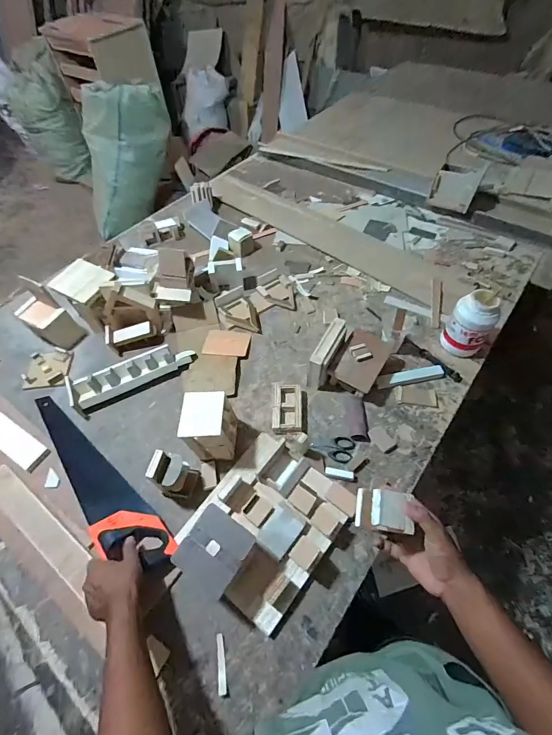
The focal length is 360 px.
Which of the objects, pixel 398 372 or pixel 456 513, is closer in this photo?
pixel 398 372

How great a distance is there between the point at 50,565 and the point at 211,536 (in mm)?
328

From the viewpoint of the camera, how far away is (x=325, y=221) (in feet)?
4.126

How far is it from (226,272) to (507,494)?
4.646ft

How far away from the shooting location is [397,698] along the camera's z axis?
0.318 metres

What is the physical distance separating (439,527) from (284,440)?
1.145 feet

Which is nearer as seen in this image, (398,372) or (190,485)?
(190,485)

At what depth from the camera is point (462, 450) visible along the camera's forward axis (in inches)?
60.92

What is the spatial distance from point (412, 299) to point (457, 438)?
858mm

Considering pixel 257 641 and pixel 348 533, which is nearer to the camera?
pixel 257 641

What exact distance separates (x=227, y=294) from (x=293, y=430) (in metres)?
0.464

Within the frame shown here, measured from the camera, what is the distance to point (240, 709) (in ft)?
1.773

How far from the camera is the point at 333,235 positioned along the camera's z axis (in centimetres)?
122.1

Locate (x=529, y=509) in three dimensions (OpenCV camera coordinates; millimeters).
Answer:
(1015, 568, 1422)

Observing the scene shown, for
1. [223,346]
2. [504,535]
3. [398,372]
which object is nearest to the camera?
[398,372]

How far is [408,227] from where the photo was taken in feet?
4.104

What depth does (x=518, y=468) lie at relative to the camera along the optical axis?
4.907 feet

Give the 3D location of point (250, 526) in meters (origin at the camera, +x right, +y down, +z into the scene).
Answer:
(-0.048, 0.298, 0.666)

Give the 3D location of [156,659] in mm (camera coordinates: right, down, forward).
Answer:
(-193, 474, 576)

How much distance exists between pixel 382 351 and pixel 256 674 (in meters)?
0.663

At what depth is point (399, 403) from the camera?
82.7cm

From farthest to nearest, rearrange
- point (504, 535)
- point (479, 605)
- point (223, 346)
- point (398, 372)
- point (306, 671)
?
1. point (504, 535)
2. point (223, 346)
3. point (398, 372)
4. point (306, 671)
5. point (479, 605)

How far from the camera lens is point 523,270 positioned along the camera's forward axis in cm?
109.6
